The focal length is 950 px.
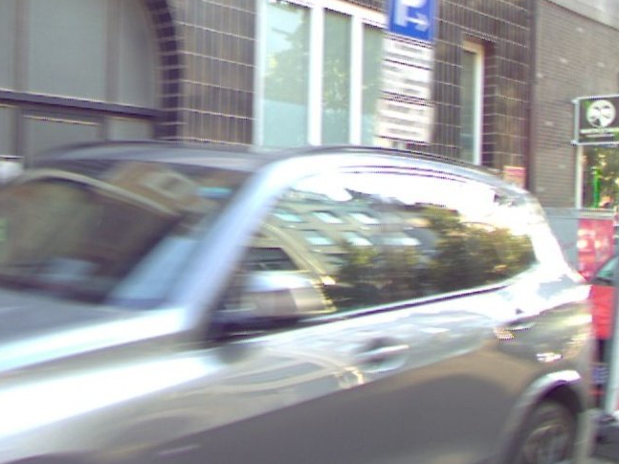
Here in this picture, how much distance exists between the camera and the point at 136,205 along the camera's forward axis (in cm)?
462

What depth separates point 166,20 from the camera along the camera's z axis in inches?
339

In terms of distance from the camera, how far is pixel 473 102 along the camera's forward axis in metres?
14.0

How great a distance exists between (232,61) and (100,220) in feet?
16.1

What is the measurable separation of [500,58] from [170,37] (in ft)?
21.3

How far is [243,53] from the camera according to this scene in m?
9.33

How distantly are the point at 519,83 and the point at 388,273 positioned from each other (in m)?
11.5

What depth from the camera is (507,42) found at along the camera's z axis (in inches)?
551

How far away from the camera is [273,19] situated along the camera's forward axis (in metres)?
9.92

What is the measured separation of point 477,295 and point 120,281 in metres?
1.76

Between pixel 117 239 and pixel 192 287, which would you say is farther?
pixel 117 239

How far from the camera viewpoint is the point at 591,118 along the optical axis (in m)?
16.0

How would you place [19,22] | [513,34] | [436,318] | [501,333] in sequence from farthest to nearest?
1. [513,34]
2. [19,22]
3. [501,333]
4. [436,318]

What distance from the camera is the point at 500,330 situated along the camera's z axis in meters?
4.13

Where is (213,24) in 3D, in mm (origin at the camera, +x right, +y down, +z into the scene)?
(-903, -1874, 8952)

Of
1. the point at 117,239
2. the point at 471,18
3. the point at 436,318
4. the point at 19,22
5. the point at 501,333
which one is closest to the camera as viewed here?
the point at 436,318

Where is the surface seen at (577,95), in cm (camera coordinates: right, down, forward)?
(391, -201, 1595)

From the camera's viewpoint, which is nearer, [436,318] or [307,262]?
[307,262]

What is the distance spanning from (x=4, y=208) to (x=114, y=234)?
2.44ft

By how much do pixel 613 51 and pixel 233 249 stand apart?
15.2 m

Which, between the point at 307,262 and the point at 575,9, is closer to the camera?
the point at 307,262

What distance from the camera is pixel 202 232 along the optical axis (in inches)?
121

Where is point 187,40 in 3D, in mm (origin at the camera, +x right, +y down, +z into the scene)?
(-1112, -1686, 8688)
